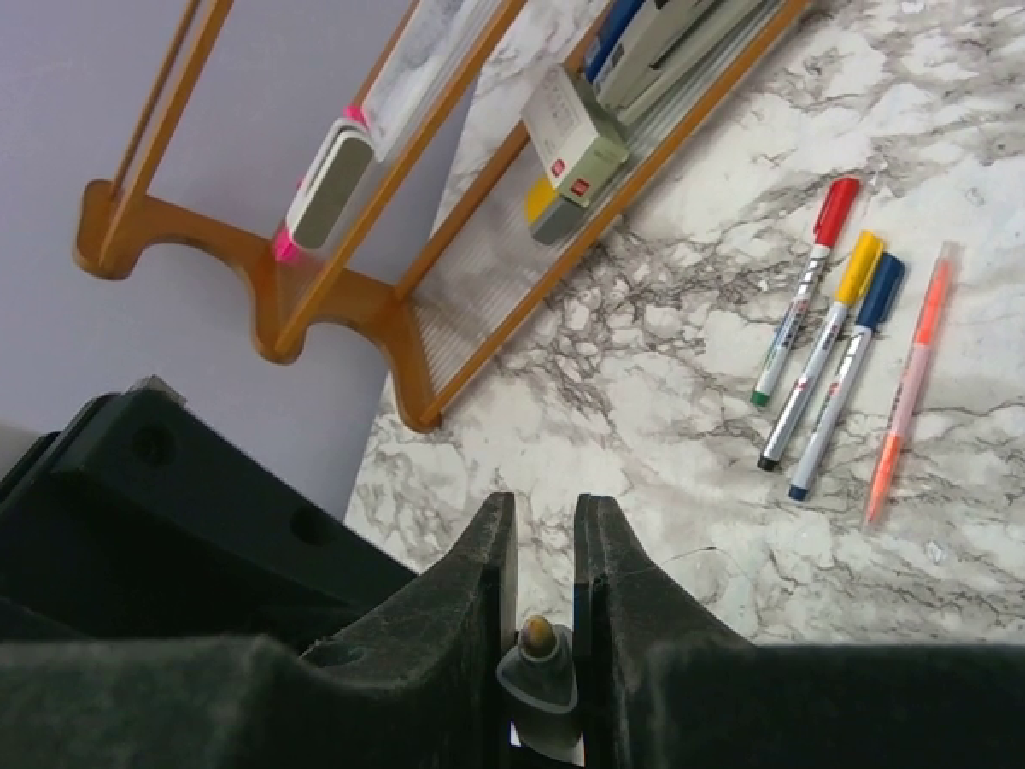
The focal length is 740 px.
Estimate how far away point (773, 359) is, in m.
0.44
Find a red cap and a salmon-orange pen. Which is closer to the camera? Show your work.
Red cap: at (837, 209), depth ~ 42.7 cm
Salmon-orange pen: at (909, 376), depth ~ 37.4 cm
Comparison: 37.4 < 42.7
Closer: salmon-orange pen
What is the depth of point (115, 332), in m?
0.68
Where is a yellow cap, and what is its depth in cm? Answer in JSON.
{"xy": [860, 265], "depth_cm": 40.8}
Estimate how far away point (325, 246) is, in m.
0.60
